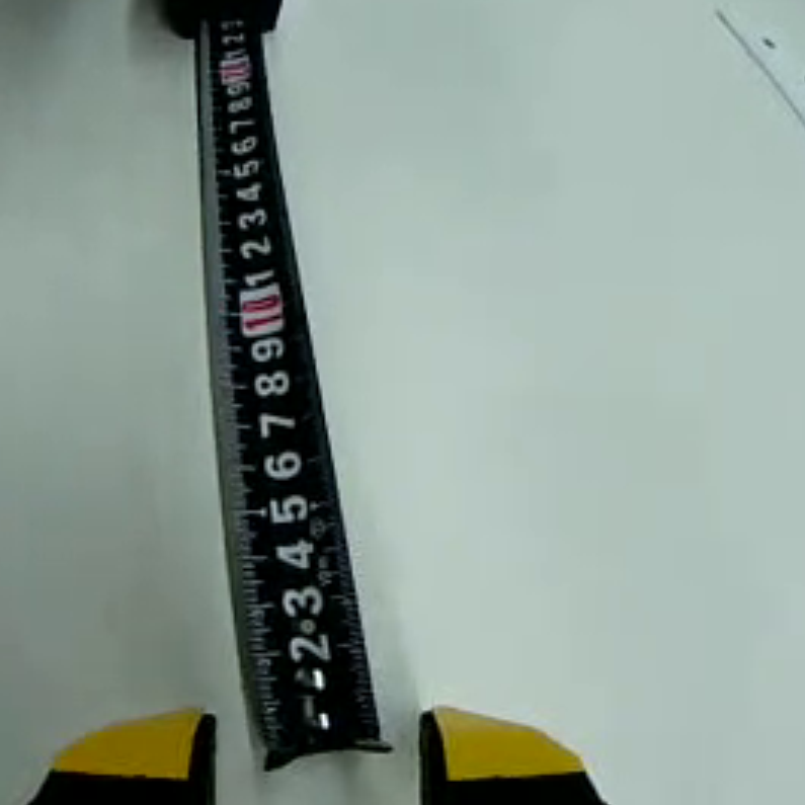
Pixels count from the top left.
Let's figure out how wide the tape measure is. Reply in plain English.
Probably around 2.4 cm.
